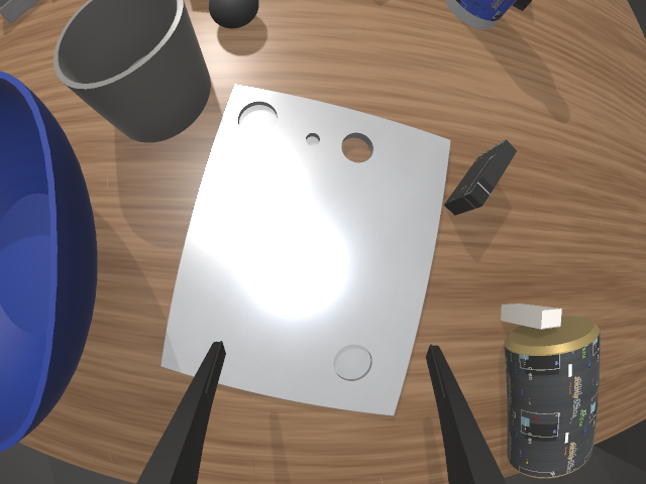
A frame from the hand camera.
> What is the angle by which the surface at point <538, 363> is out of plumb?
32 deg
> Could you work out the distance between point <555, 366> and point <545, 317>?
3cm
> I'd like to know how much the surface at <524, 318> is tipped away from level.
90 deg
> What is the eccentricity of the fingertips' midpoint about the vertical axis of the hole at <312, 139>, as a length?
12cm
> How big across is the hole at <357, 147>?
2cm
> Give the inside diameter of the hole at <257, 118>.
3cm
